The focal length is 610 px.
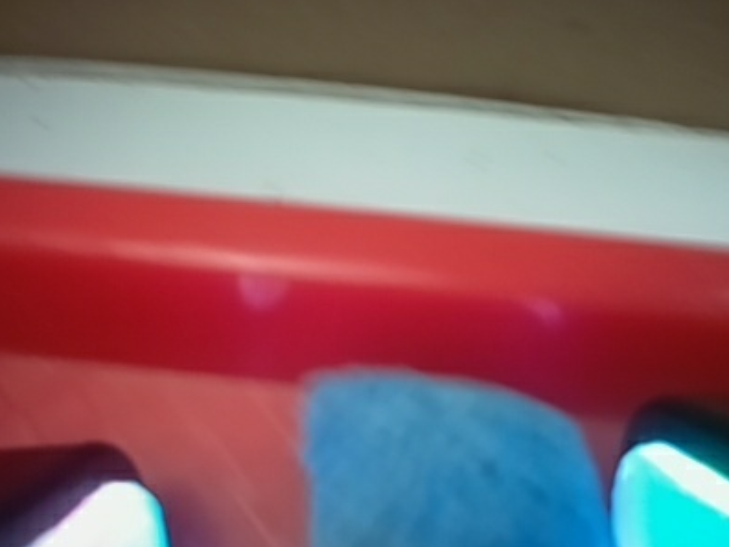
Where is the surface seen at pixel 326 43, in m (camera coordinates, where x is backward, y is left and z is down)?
(-0.116, 0.008, -0.045)

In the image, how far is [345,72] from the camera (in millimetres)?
121

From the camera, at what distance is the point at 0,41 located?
0.121 meters

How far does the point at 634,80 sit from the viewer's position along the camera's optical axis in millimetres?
115

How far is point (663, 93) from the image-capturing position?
0.381 feet

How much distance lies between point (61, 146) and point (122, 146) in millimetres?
12

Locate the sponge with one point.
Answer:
(450, 500)

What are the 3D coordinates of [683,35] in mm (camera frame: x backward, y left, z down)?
(-106, -59, -44)

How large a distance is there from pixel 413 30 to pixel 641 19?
1.65 inches

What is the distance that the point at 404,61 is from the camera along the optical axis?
11.7 centimetres

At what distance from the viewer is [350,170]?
11.5 cm

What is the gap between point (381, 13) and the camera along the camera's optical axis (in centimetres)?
11.0

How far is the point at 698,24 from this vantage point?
104mm

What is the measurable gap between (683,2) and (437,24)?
44 millimetres

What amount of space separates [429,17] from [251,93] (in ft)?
0.129
